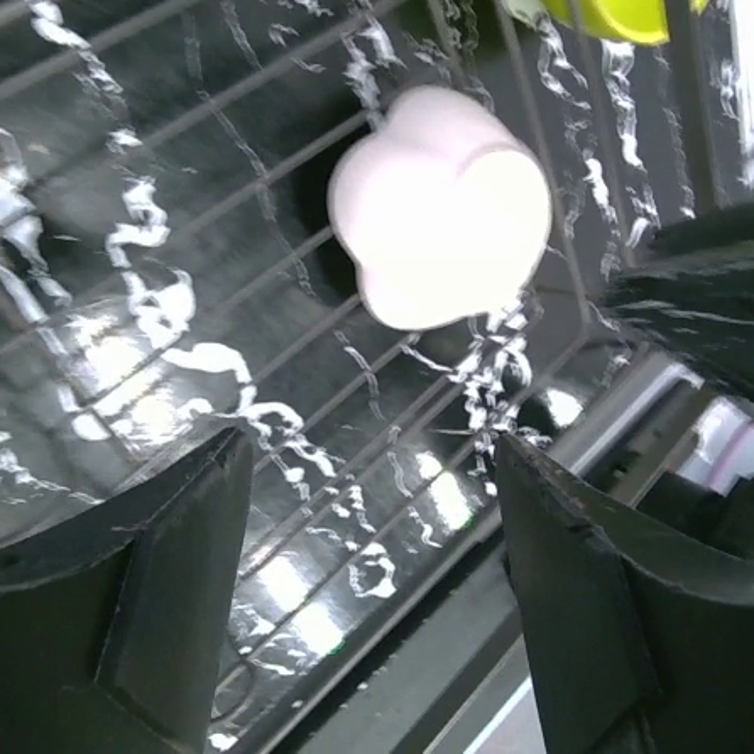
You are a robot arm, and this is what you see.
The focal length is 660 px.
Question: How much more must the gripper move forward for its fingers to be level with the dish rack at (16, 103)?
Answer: Around 0.107 meters.

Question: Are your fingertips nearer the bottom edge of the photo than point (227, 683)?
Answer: No.

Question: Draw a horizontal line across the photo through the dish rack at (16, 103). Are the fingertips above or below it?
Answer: Below.

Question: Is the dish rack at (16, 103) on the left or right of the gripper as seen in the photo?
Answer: Left.

